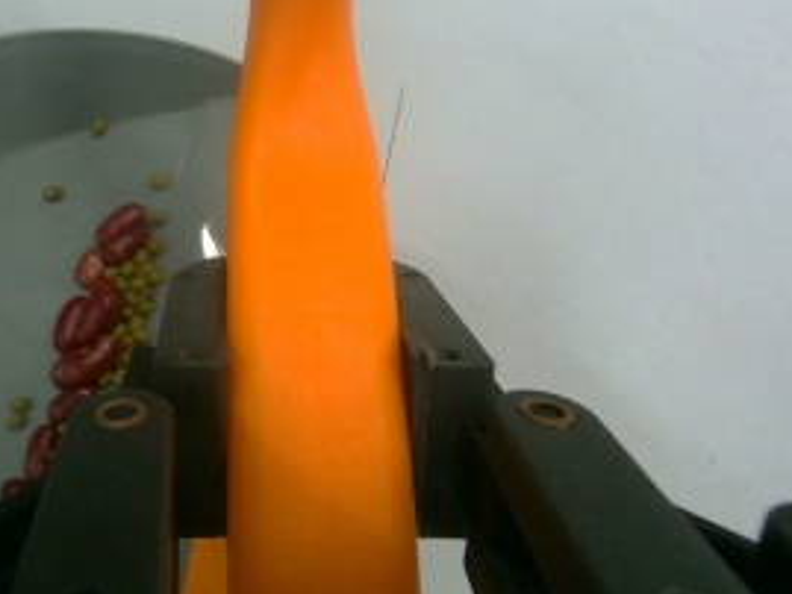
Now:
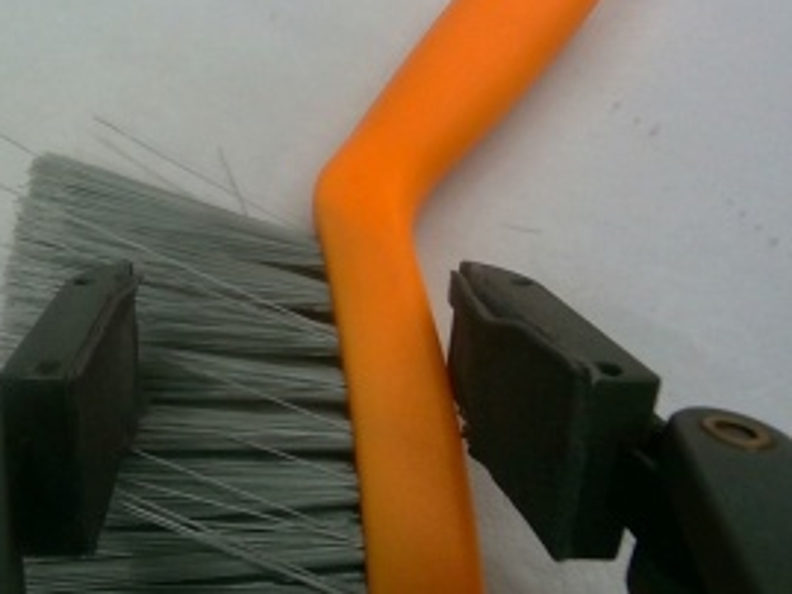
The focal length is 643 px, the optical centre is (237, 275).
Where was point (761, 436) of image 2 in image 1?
on the gripper
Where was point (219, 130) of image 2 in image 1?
out of view
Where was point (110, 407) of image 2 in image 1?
on the gripper
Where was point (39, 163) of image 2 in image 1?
out of view
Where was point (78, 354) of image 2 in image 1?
on the gripper
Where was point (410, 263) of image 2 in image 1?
moved
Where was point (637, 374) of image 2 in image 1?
on the gripper
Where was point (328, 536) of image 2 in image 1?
out of view
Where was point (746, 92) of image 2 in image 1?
out of view
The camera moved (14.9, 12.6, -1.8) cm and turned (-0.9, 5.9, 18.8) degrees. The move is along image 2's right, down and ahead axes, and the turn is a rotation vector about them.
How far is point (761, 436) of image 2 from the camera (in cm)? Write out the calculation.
Match in image 1: it moves with the camera, so can't triangulate
Estimated depth ≈ 6.2 cm
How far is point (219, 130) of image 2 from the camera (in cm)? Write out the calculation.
Match in image 1: out of view, so can't triangulate
Estimated depth ≈ 14.6 cm
